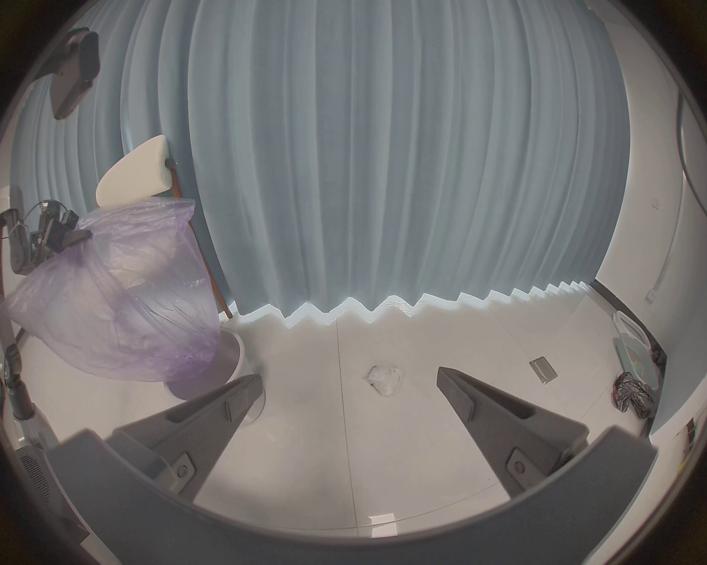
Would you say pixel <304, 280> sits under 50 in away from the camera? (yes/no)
yes
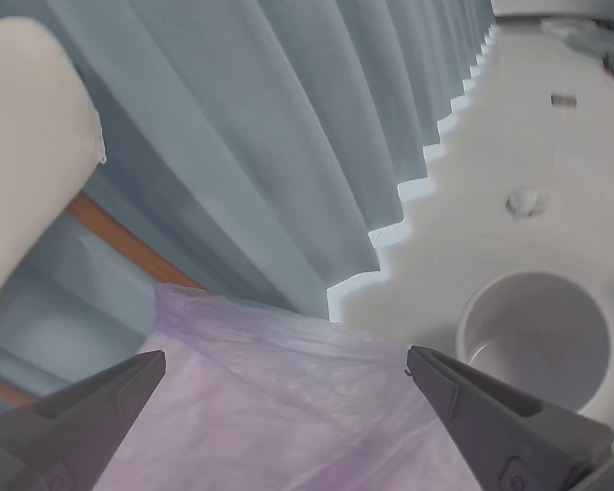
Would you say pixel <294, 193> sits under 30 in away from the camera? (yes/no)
yes
